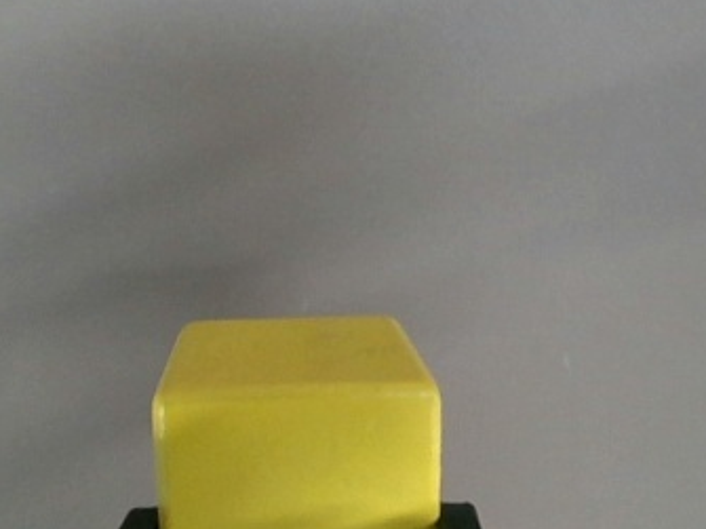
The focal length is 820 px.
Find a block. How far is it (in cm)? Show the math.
Location: (298, 477)
Edge pixels: (159, 488), (441, 478)
Span in pixels = sqrt((441 - 159)^2 + (488 - 478)^2) = 282 px
Real span ≈ 4.9 cm
Depth = focal length * real span / span in pixels = 820 * 4.9 / 282 = 14.2 cm
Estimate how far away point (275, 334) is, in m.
0.173
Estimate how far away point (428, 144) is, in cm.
31.1
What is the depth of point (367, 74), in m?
0.301
